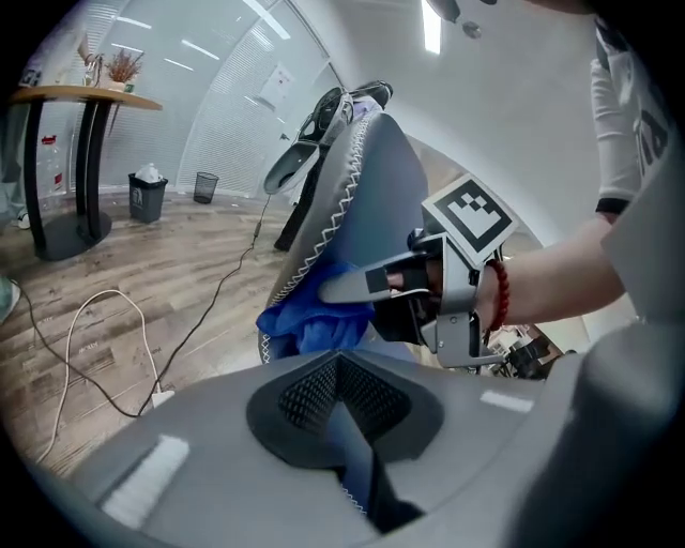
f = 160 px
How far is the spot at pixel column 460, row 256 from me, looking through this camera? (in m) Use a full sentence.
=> The spot at pixel column 460, row 256 has a depth from the camera of 0.104 m.
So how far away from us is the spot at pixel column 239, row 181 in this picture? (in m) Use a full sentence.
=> The depth of the spot at pixel column 239, row 181 is 1.773 m.
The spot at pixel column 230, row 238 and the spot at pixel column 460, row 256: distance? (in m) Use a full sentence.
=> A string stretched from the spot at pixel column 230, row 238 to the spot at pixel column 460, row 256 would measure 1.405 m.
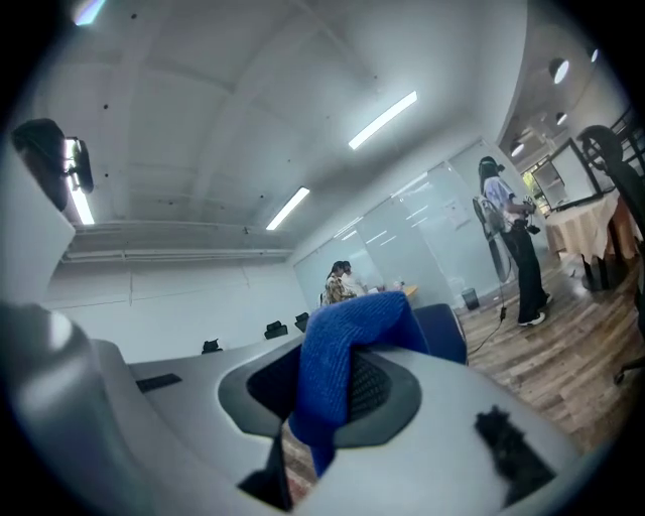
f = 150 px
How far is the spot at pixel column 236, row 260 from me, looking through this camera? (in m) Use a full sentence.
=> The spot at pixel column 236, row 260 has a depth from the camera of 3.518 m.
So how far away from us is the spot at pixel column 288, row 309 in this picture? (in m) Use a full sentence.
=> The depth of the spot at pixel column 288, row 309 is 3.758 m.
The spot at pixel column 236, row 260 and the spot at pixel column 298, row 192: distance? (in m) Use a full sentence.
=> A string stretched from the spot at pixel column 236, row 260 to the spot at pixel column 298, row 192 would measure 2.426 m.
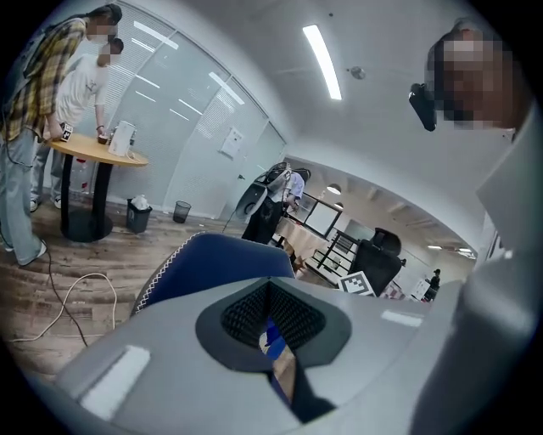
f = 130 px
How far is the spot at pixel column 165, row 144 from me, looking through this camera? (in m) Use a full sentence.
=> The spot at pixel column 165, row 144 has a depth from the camera of 1.296 m.
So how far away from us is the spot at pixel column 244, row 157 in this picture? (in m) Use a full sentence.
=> The depth of the spot at pixel column 244, row 157 is 2.399 m.
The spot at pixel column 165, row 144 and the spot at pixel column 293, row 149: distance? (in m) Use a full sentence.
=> A string stretched from the spot at pixel column 165, row 144 to the spot at pixel column 293, row 149 would measure 2.891 m.
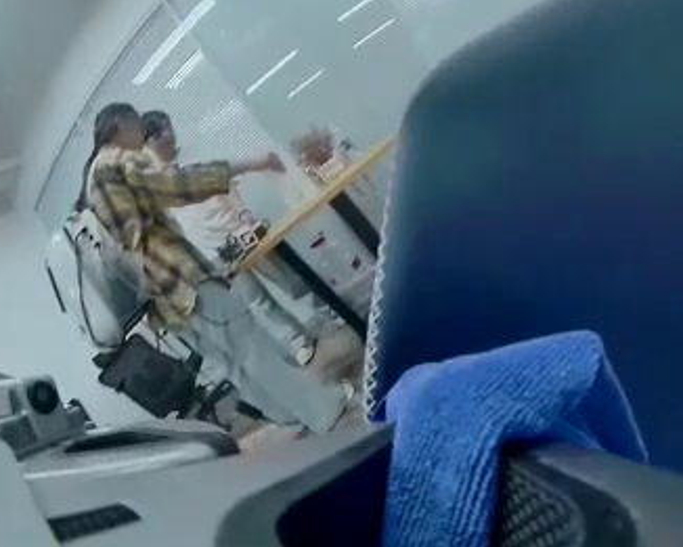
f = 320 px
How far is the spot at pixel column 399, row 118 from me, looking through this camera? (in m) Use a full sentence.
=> The spot at pixel column 399, row 118 has a depth from the camera of 1.805 m.
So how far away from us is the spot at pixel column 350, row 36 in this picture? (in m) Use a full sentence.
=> The depth of the spot at pixel column 350, row 36 is 1.633 m.
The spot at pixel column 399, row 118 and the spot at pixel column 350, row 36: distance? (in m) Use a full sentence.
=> A string stretched from the spot at pixel column 399, row 118 to the spot at pixel column 350, row 36 would measure 0.575 m.
